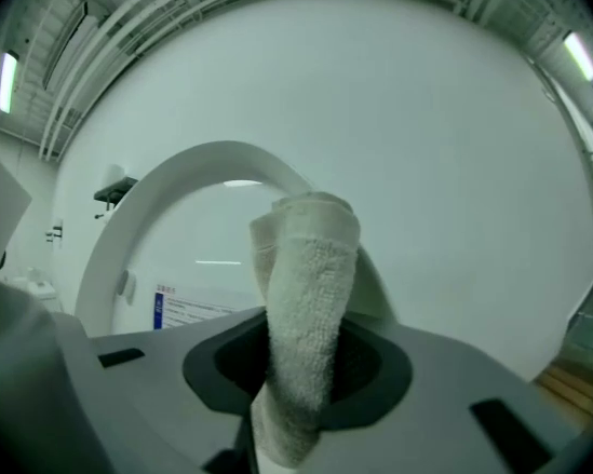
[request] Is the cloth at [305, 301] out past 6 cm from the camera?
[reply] Yes.
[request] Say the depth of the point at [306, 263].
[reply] 8.0 cm.
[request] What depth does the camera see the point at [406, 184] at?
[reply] 26.2 cm.
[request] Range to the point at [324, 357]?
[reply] 7.3 cm.
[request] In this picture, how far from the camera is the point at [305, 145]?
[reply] 29.6 cm.
